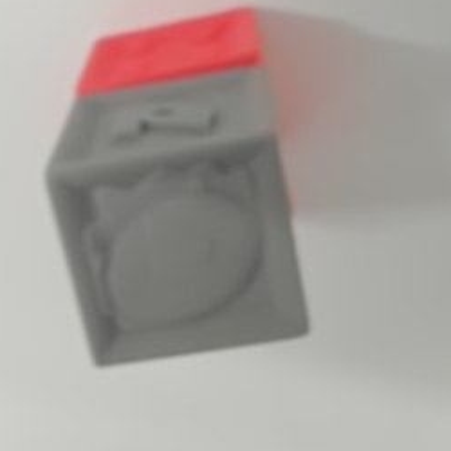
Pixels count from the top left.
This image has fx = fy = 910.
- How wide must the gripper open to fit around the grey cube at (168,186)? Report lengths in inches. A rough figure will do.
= 2
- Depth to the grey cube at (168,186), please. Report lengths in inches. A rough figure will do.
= 8
